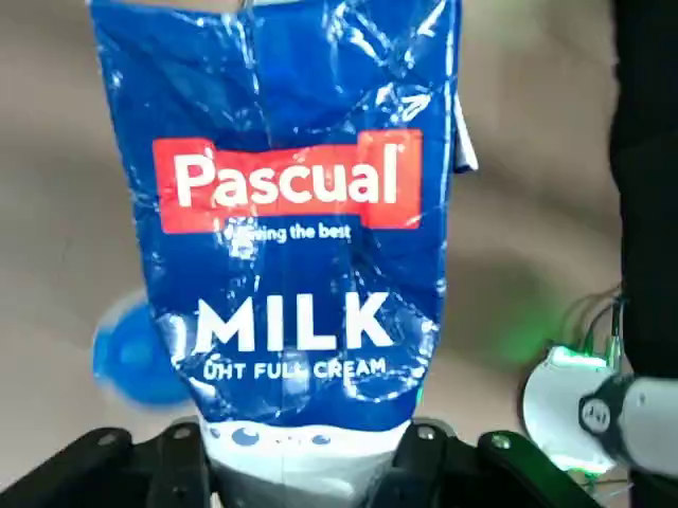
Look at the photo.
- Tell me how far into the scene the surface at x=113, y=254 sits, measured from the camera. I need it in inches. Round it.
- 17 in or so.
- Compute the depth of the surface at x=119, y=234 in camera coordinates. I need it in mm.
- Maybe 445 mm.
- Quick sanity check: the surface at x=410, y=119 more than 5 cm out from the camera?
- yes
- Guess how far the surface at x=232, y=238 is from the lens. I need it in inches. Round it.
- It's 3 in away.
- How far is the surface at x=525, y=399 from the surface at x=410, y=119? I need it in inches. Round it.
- About 26 in, straight-line.
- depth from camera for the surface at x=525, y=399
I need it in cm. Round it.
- It's about 63 cm away.
